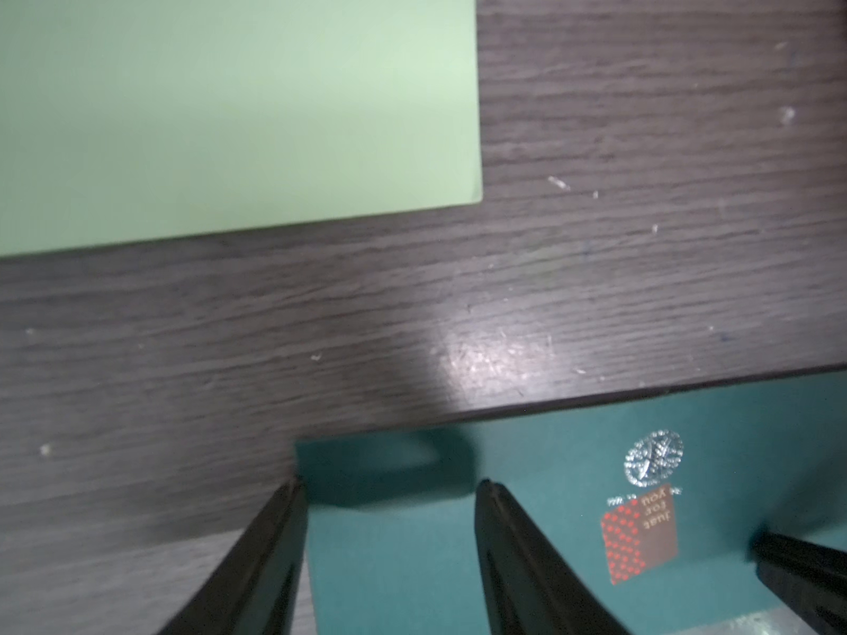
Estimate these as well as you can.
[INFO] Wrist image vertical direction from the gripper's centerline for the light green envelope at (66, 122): Up
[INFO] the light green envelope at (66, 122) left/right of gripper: Left
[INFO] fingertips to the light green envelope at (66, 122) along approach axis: 0.8 centimetres
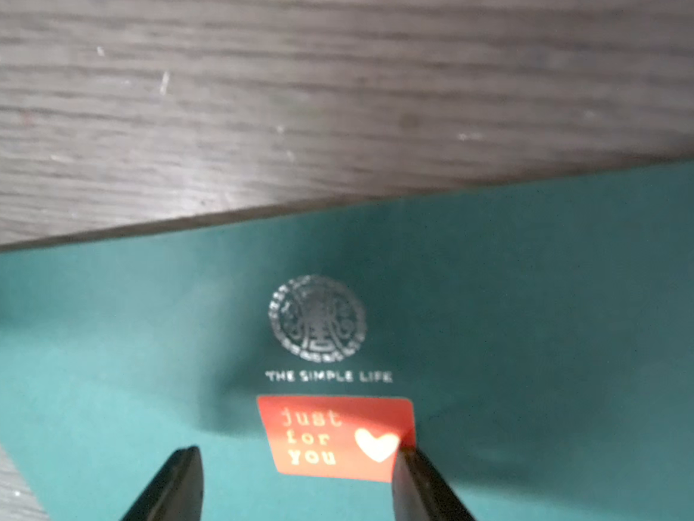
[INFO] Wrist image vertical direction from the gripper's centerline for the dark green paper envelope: Up
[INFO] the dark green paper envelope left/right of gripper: Right
